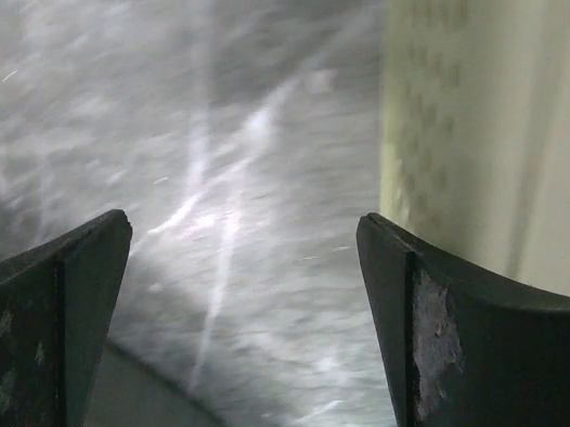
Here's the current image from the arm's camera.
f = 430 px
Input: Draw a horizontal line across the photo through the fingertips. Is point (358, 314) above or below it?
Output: Below
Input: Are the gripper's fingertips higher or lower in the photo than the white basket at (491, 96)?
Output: Lower
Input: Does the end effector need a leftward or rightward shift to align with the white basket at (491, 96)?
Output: Right
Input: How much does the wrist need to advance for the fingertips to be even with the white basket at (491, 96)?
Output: About 1.8in
